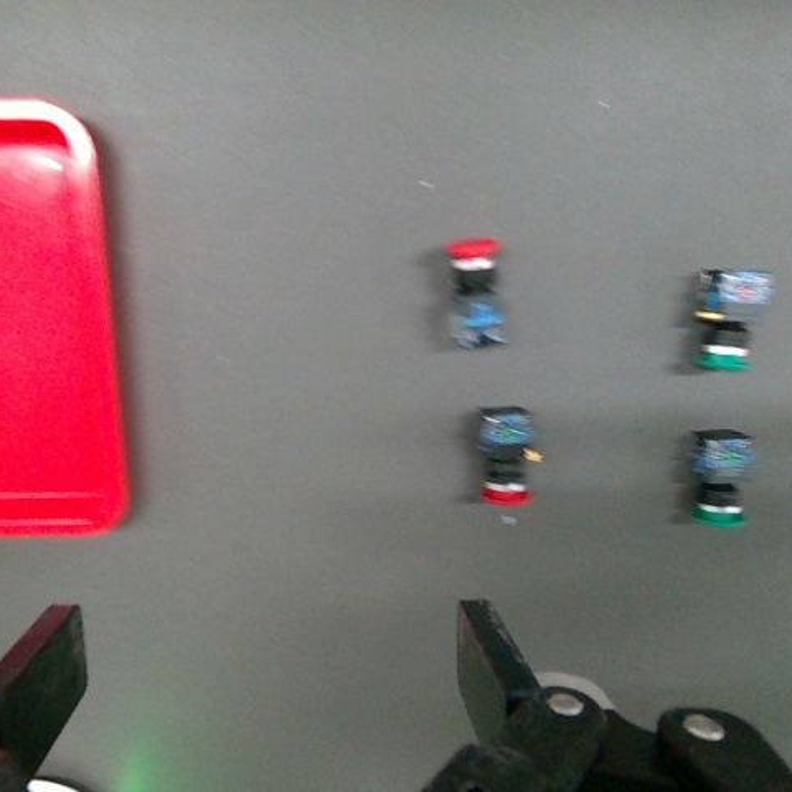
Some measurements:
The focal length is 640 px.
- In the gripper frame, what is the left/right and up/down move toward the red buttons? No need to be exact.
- Right: 13 centimeters; up: 11 centimeters
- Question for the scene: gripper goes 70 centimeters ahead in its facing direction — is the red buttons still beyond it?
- No
